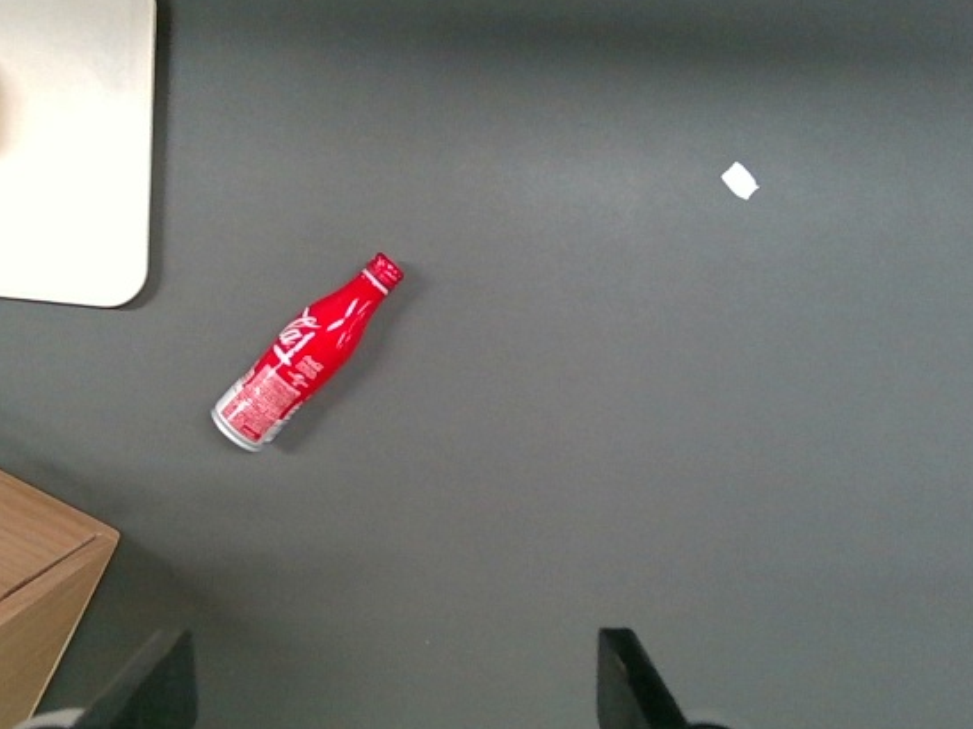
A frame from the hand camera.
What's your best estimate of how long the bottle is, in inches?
I'd say 7.3 inches.
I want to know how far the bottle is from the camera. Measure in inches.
About 20.6 inches.
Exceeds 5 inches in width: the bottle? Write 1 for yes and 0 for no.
0
